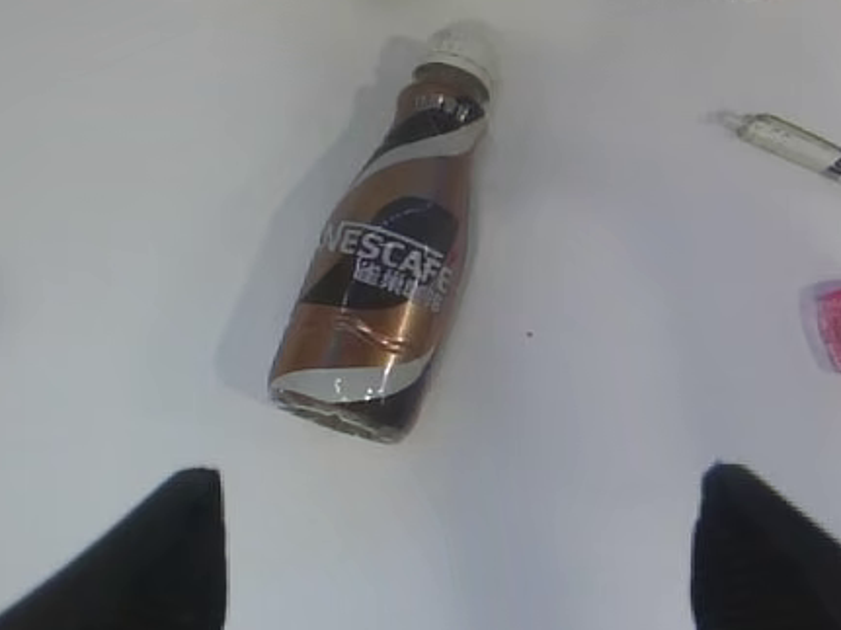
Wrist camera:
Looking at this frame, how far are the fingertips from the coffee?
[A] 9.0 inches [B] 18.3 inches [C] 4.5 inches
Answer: [A]
